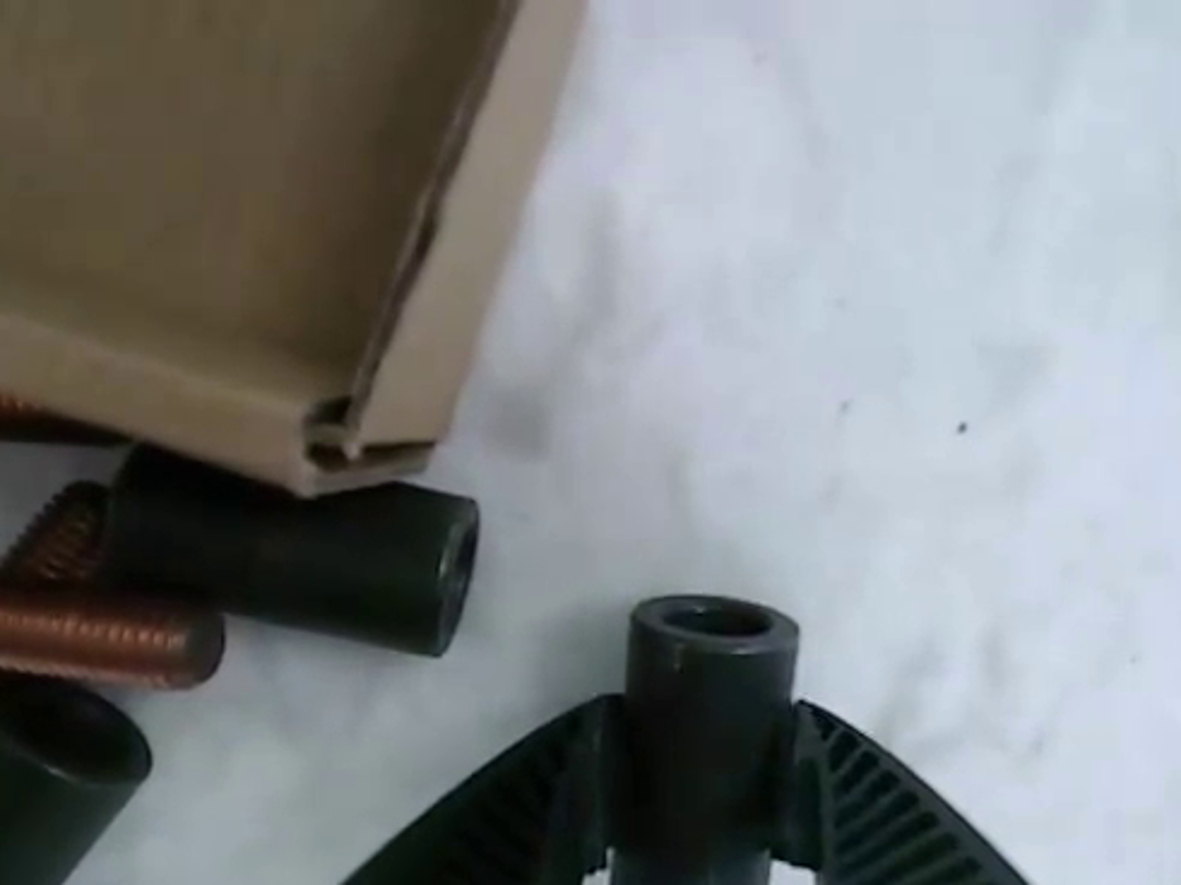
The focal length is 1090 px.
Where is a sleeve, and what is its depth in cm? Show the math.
Pixel: (713, 652)
Opposite edges: (632, 764), (783, 776)
Size in pixels = √((783 - 632)² + (776 - 764)²) = 151 px
Physical size ≈ 1.6 cm
Distance = focal length × physical size / size in pixels = 1090 × 1.6 / 151 = 11.5 cm
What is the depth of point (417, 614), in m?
0.114
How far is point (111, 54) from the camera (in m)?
0.121
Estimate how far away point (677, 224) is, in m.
0.124
